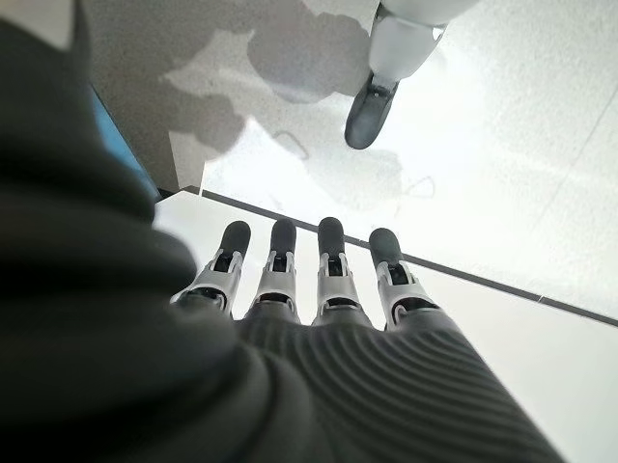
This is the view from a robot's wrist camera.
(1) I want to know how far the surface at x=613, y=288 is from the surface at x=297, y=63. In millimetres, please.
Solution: Estimated: 782 mm.
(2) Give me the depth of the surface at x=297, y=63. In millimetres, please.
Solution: Somewhere near 532 mm.
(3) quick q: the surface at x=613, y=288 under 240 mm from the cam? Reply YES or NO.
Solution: NO.
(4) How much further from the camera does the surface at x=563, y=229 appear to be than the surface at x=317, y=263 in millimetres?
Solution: About 92 mm further away.
